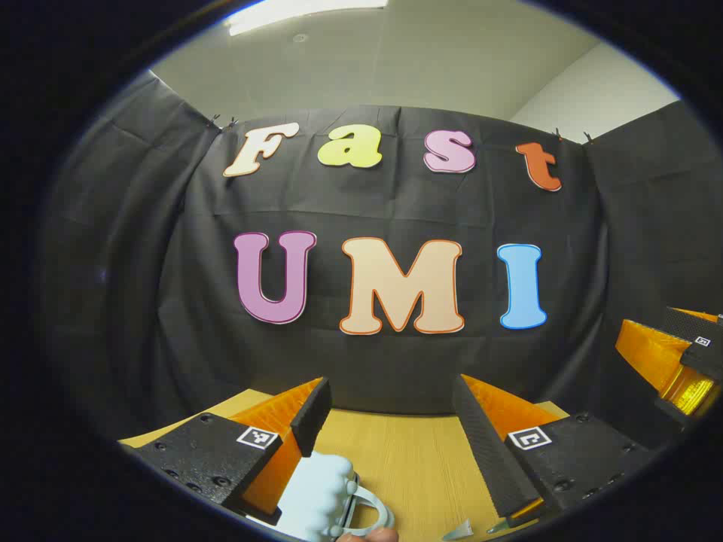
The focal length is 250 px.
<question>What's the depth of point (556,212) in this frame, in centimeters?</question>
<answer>Roughly 62.1 cm.</answer>
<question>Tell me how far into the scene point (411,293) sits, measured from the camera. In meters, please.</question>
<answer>0.645 m from the camera.</answer>
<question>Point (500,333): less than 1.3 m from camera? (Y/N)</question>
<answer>Y</answer>
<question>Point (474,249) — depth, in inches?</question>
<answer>Around 25.2 in.</answer>
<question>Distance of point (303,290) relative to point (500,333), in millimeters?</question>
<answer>Looks like 598 mm.</answer>
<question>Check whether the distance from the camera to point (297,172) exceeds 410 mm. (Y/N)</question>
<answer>Y</answer>
